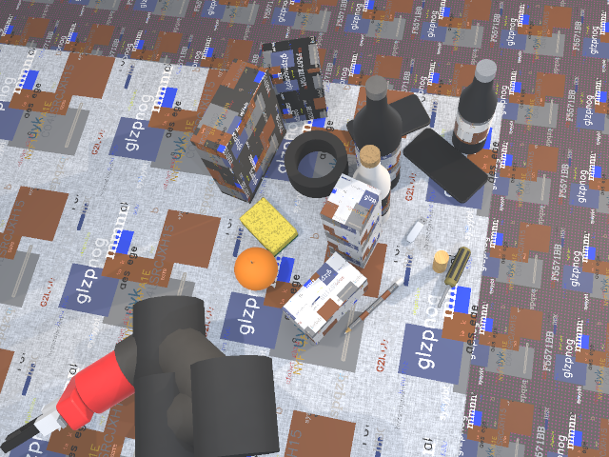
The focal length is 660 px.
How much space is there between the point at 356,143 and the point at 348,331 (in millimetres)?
312

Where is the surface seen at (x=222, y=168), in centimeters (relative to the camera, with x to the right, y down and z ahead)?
(-13.5, -9.9, 108.4)

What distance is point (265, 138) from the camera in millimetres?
1158

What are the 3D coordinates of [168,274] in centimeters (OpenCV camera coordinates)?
(-24.2, 8.2, 118.1)

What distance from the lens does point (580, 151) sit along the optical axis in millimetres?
2142

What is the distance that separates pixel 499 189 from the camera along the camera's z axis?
2.131 m

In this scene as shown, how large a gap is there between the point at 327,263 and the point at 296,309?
0.092m

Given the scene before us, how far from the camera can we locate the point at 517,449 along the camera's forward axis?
6.120ft

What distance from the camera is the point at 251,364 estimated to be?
83.5 centimetres

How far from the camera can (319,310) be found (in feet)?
3.465

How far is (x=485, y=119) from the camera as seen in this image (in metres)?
1.075

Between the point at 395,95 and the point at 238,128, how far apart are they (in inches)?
14.34

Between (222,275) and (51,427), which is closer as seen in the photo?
(51,427)

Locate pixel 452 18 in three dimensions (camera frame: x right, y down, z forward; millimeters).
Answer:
(530, -752, 2369)

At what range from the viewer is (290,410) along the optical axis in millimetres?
1076

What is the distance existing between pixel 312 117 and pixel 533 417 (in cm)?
117.6

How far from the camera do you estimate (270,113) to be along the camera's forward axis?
3.726ft

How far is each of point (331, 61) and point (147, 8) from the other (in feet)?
2.519

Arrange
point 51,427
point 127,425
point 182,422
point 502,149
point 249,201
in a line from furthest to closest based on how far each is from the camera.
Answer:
1. point 502,149
2. point 249,201
3. point 127,425
4. point 51,427
5. point 182,422

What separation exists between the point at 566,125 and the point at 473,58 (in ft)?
1.291

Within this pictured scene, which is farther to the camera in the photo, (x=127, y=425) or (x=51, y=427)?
(x=127, y=425)

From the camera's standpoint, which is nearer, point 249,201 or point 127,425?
point 127,425

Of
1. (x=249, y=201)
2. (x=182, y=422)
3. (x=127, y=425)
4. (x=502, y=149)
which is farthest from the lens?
(x=502, y=149)
